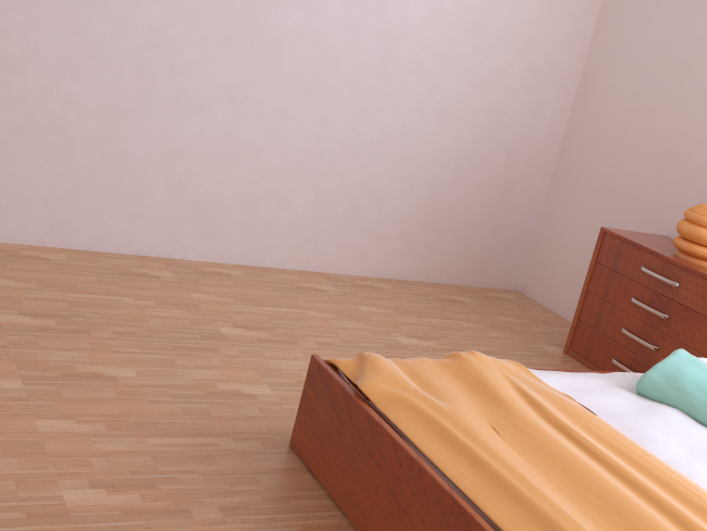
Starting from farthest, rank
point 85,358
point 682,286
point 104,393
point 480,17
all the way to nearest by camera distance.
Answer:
point 480,17, point 682,286, point 85,358, point 104,393

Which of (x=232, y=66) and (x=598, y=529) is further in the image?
(x=232, y=66)

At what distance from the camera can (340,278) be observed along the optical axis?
483cm

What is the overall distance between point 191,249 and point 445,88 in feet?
4.91

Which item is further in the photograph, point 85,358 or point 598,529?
point 85,358

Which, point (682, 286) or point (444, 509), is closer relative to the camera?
point (444, 509)

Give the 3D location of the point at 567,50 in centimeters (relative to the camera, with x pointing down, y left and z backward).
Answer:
(-114, -114, -507)

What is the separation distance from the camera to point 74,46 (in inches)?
155

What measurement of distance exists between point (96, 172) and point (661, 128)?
8.76ft

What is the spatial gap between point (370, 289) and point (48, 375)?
206 cm

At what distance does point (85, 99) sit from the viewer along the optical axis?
4021mm

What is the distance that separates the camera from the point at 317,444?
9.10 ft

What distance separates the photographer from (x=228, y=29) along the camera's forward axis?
4.20 metres

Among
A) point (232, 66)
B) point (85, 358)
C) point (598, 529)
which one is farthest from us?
point (232, 66)

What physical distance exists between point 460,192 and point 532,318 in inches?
29.6

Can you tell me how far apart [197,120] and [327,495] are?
2127mm

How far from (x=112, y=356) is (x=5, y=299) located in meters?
0.54

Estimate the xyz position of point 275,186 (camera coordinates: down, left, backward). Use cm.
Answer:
(-37, 37, -456)

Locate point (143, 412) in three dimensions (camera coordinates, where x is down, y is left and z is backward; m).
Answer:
(0.44, 0.62, -2.89)

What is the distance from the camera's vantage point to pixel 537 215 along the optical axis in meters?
5.36

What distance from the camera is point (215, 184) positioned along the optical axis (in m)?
4.42

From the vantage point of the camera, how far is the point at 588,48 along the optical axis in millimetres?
5132

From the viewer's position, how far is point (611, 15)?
16.4 feet
